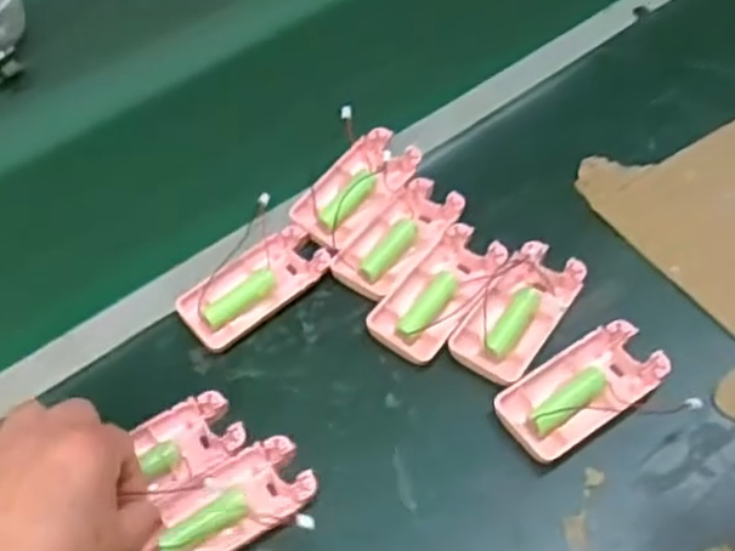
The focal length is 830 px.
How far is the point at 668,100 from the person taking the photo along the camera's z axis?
2.016 ft

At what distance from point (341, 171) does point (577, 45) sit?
228mm

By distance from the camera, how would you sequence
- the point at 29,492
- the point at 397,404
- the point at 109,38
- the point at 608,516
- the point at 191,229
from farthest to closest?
the point at 109,38, the point at 191,229, the point at 397,404, the point at 608,516, the point at 29,492

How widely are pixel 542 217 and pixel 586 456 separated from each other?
170 mm

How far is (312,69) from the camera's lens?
0.68 m

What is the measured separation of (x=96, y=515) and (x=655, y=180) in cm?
41.2

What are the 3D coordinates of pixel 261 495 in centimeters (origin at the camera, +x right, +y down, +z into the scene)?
(-5.7, 11.8, 44.2)

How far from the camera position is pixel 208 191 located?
63.2 cm

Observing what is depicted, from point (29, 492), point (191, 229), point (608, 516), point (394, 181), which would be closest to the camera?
point (29, 492)

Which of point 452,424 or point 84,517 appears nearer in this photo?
point 84,517

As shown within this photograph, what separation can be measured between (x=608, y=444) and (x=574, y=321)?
3.13 inches

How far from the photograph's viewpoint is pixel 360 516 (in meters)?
0.44

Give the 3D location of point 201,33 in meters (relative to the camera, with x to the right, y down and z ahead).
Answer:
(-0.143, -0.209, 0.707)

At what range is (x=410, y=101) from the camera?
0.64 m

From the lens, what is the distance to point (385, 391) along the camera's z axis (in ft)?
1.57

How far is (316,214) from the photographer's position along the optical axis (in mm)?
540

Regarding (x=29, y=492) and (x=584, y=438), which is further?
(x=584, y=438)

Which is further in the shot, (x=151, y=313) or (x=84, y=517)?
(x=151, y=313)

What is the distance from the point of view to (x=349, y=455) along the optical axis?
0.46 meters

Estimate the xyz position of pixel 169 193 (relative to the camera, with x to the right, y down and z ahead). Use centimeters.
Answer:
(-15.2, -6.3, 62.8)

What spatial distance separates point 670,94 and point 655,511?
1.058 ft

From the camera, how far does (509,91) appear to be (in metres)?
0.61

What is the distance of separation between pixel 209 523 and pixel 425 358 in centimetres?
15.2
